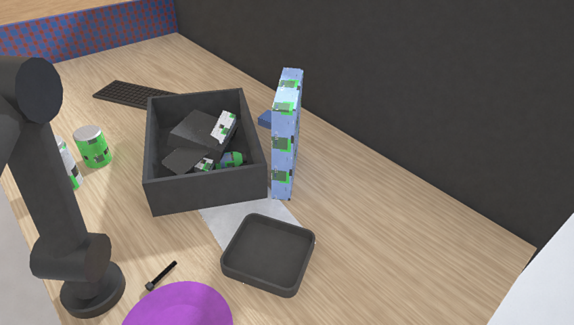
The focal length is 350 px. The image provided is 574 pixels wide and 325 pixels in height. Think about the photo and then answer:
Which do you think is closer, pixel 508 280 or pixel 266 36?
pixel 508 280

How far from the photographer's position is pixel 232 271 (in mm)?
751

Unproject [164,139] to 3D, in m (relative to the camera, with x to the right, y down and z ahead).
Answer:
(-0.398, -0.073, 1.132)

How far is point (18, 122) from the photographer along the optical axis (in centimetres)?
45.1

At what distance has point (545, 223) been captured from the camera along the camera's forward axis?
83.9cm

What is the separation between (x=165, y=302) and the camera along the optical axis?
2.365ft

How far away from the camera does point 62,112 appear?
48.81 inches

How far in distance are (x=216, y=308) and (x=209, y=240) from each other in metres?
0.182

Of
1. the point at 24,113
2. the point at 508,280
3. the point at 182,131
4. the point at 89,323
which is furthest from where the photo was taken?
the point at 182,131

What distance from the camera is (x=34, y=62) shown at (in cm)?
46.4

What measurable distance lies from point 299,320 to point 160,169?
1.935 feet

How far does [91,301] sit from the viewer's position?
0.691 m

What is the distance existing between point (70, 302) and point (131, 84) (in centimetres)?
91.8

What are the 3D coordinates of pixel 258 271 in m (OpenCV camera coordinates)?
(-0.065, 0.244, 0.785)

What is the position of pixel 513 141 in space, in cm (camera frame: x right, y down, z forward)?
(52.6, -5.0, 81.3)

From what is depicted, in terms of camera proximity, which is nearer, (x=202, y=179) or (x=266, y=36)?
(x=202, y=179)

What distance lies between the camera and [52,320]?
135.7 cm

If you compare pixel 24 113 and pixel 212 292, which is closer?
pixel 24 113

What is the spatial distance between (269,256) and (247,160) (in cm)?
34.6

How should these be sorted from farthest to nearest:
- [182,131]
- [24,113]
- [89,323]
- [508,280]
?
[182,131] → [508,280] → [89,323] → [24,113]

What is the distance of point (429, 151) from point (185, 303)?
29.43 inches

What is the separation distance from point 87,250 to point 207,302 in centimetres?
25.3

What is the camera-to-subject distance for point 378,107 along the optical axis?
42.06 inches
